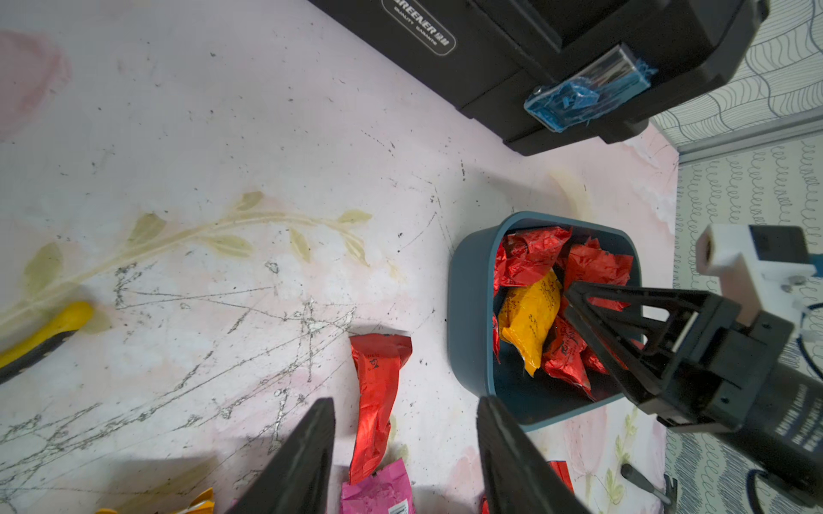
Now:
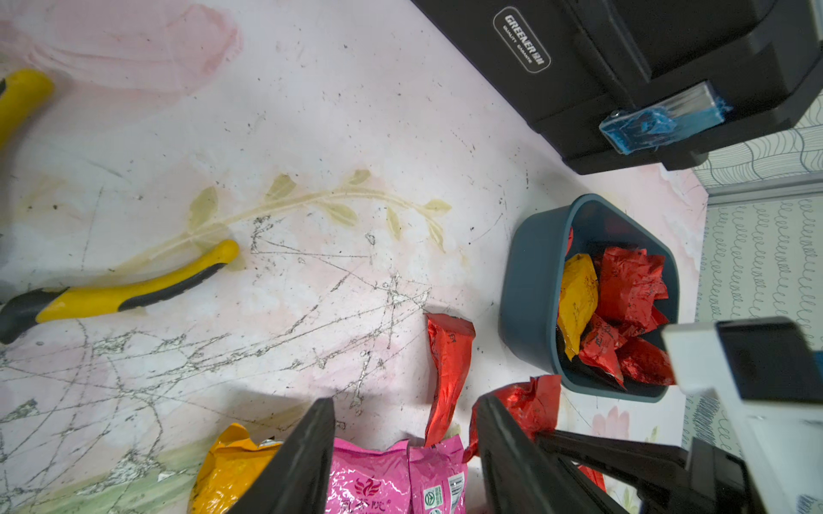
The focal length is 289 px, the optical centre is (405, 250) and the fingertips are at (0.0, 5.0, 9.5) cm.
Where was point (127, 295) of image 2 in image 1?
out of view
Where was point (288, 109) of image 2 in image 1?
[144, 137]
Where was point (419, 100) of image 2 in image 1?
[317, 103]
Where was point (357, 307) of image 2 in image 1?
[264, 344]
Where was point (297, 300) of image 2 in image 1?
[185, 350]
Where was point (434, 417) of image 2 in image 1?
[358, 450]
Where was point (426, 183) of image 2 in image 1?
[337, 194]
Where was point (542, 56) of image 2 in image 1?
[445, 36]
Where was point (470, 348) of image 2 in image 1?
[397, 370]
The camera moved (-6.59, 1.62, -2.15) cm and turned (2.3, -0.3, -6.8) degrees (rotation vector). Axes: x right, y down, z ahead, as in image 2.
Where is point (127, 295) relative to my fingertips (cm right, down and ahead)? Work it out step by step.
Same point in image 1: out of view, so can't triangulate
Depth by eye ≈ 14.1 cm
Right of the camera = (x - centre x) · depth / focal length = (127 - 405) · 14.1 / 289 = -13.6 cm
Down from the camera = (y - centre y) · depth / focal length = (295 - 250) · 14.1 / 289 = 2.2 cm
Offset = (right, down, depth) - fingertips = (-13.6, 2.2, 14.1) - (0.0, 5.0, 9.5) = (-13.6, -2.8, 4.6) cm
Is that point where the fingertips would close? no
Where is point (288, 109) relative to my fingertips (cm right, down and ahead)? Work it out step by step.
Same point in image 1: (144, 137)
Lens distortion: small
Corrected for the turn = (144, 137) rotated by (-2.3, 0.3, 6.8) degrees = (165, 121)
Disparity in x = 165 - 288 = -123 px
Pixels from centre = 165 - 405 = -240 px
Depth = (focal length · move right - pixels from centre · move ahead) / disparity = (289 · (-6.59) - (-240) · (-2.15)) / (-123) = (-1904.51 - 516) / (-123) = -2420.51 / (-123) = 19.7 cm
Right of the camera ≈ -8.0 cm
Down from the camera ≈ -9.0 cm
Offset = (right, down, depth) - fingertips = (-8.0, -9.0, 19.7) - (0.0, 5.0, 9.5) = (-8.0, -14.0, 10.2) cm
Is that point where the fingertips would close? no
